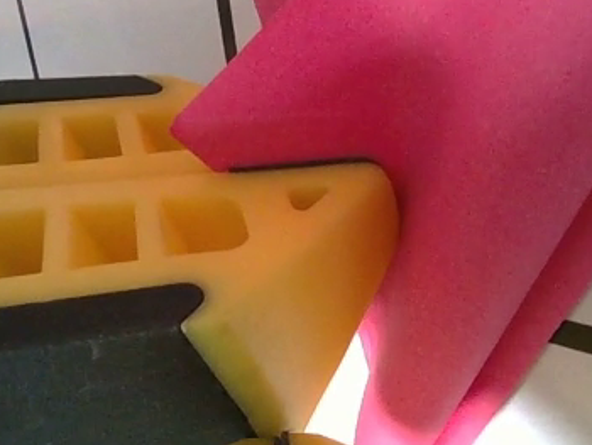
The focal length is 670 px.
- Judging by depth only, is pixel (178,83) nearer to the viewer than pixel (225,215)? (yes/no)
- no
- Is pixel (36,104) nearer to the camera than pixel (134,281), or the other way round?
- pixel (134,281)
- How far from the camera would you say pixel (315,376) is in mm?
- 86 mm
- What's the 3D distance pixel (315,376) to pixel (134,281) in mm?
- 29 mm
